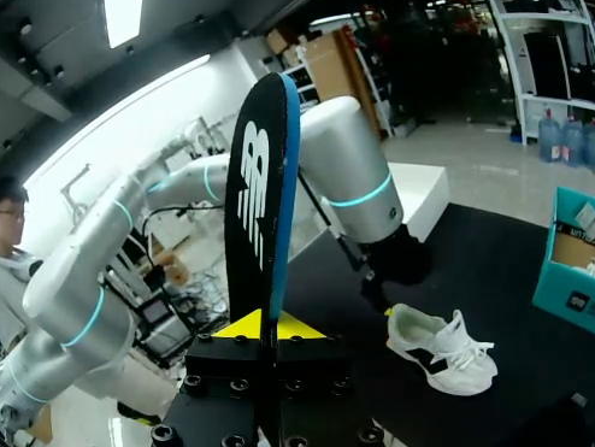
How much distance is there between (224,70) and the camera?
4196mm

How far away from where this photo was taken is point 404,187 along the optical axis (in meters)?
0.77

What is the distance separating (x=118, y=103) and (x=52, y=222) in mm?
2483

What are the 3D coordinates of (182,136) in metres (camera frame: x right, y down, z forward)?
(-0.730, -0.562, 1.455)

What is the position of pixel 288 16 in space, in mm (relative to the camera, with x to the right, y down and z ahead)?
(-43, -3987, 3736)

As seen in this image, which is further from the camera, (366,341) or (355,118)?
(366,341)

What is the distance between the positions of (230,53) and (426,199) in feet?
16.72

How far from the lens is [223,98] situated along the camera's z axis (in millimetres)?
4315

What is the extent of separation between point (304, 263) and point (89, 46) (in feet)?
13.38

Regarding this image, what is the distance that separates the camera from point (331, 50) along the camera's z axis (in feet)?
9.37

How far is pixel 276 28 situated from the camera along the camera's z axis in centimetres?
377.3

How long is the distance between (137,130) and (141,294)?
3.27 metres

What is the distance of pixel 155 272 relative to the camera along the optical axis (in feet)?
7.11

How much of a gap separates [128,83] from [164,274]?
361.9 cm

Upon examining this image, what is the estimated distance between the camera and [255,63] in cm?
437.2

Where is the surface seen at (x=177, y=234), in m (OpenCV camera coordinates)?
(-1.800, 0.170, 3.549)

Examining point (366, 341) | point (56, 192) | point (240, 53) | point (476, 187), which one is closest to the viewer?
point (366, 341)

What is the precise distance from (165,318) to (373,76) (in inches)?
147.95

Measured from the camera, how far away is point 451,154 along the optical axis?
2429mm

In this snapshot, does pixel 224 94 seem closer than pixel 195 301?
No

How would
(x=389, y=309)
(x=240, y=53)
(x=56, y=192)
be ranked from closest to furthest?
1. (x=389, y=309)
2. (x=56, y=192)
3. (x=240, y=53)

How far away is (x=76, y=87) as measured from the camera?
2.70 metres

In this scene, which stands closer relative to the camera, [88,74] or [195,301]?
[195,301]
